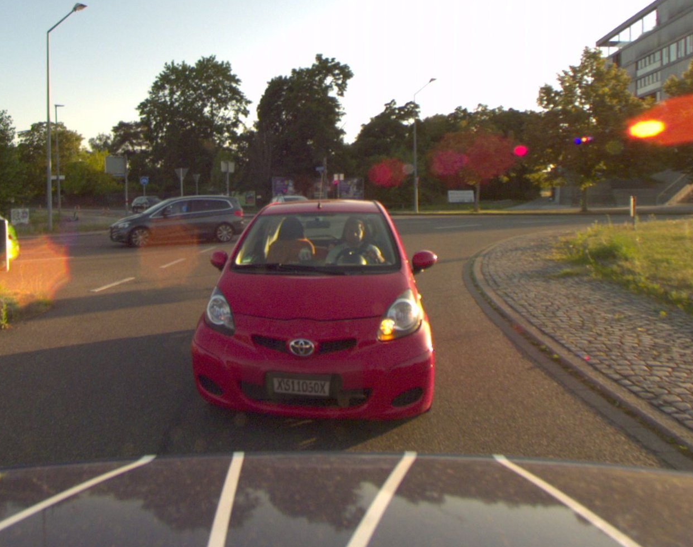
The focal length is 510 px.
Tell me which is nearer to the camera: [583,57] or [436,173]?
[583,57]

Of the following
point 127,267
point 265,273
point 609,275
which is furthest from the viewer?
point 127,267

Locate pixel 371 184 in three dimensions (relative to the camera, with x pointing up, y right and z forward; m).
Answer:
(10.30, 2.33, 59.65)

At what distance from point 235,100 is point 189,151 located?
10.2m

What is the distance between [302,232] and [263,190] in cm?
4678

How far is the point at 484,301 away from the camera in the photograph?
8.01 metres

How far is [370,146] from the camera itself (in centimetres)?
6721

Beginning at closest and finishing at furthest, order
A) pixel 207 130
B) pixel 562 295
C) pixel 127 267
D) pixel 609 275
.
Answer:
1. pixel 562 295
2. pixel 609 275
3. pixel 127 267
4. pixel 207 130

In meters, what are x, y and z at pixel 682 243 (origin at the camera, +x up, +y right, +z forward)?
(0.82, 7.44, 13.59)

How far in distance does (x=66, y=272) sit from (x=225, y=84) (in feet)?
182

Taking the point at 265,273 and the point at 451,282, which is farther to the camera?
the point at 451,282

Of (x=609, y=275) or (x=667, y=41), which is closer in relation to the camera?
(x=609, y=275)

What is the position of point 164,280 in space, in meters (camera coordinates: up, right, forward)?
(-0.18, -3.68, 9.78)

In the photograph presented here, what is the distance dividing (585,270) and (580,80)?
38.8 m

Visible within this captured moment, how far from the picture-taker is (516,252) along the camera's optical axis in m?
13.5

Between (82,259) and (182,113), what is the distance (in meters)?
50.3

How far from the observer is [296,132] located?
4817 centimetres

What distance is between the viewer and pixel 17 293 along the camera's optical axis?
323 inches

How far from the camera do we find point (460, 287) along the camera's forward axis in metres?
9.19

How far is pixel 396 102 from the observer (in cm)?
7723

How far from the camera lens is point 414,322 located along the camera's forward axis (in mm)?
3750

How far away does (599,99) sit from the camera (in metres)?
42.2

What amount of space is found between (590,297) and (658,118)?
44.8 meters
